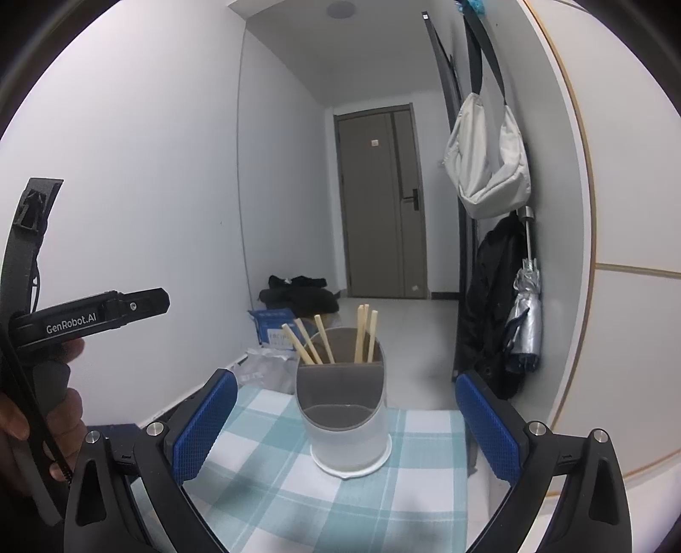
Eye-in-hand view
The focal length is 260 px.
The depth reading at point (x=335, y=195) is 260 cm.
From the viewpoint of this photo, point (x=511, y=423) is 7 cm away.
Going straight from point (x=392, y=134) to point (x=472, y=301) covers 239 cm.
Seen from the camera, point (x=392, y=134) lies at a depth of 226 cm.
